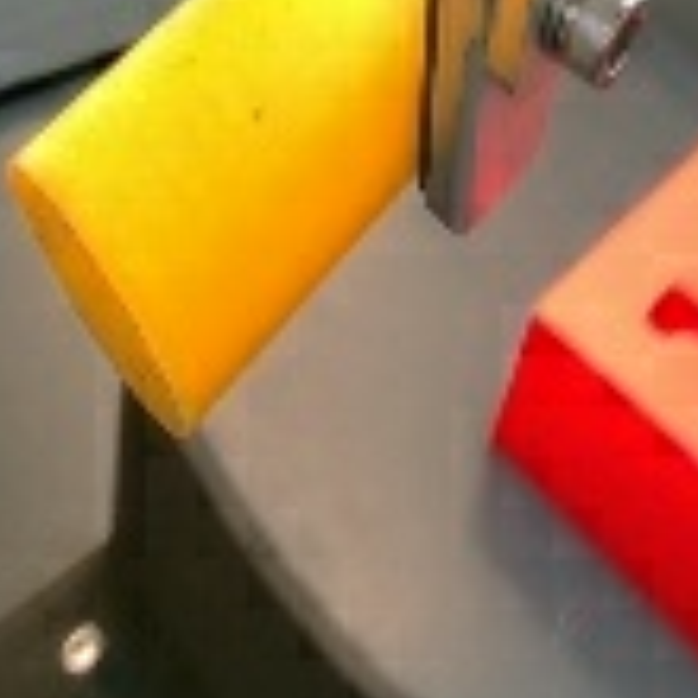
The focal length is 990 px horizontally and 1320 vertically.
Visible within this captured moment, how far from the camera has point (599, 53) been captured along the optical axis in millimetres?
113

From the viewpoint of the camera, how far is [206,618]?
262 millimetres

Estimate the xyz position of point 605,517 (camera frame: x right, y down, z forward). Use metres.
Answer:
(0.086, 0.042, 0.337)

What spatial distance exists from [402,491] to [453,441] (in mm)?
29

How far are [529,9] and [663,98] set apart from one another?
45.8 centimetres

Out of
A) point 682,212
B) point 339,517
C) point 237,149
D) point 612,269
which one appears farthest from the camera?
point 682,212

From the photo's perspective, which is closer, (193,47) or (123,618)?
(193,47)

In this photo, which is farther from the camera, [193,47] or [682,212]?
[682,212]

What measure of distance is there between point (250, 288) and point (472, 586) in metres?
0.22

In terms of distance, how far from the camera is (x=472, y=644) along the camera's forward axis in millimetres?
311

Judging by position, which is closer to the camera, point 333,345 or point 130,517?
point 130,517

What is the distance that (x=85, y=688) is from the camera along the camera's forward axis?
0.27 m

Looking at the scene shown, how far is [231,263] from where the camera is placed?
4.61 inches

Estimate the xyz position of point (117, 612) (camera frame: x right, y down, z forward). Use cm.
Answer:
(-6.5, 5.5, 28.0)

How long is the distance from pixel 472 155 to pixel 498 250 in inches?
12.00

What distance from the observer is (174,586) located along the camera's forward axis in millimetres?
271

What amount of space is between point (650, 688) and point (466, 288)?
0.467ft

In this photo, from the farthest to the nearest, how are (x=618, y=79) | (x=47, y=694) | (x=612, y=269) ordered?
1. (x=618, y=79)
2. (x=612, y=269)
3. (x=47, y=694)

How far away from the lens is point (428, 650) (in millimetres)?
306

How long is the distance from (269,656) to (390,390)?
0.13 metres

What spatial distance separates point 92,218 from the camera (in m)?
0.11

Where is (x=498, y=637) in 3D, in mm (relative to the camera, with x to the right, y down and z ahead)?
(46, 67, 315)

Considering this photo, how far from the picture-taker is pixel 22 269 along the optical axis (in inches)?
14.01
